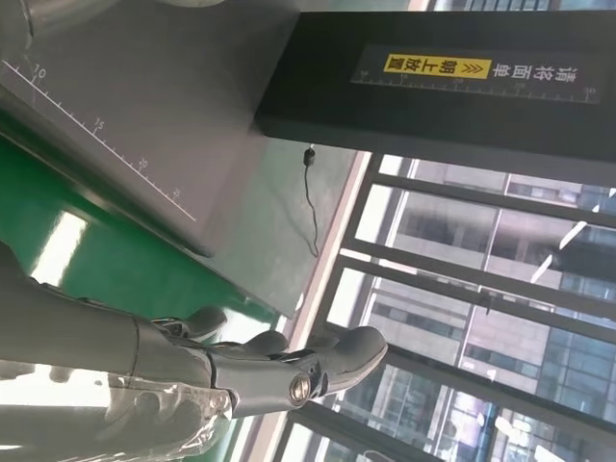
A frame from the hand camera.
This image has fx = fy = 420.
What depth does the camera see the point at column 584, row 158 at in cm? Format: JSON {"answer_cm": 32.0}
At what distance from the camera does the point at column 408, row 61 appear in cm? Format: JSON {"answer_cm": 39.3}
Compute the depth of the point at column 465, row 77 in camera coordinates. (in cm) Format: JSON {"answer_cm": 37.0}
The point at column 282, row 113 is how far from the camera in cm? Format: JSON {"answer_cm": 41.4}
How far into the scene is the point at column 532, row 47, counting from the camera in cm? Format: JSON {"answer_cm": 36.3}
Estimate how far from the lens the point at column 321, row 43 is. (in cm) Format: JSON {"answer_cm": 43.1}
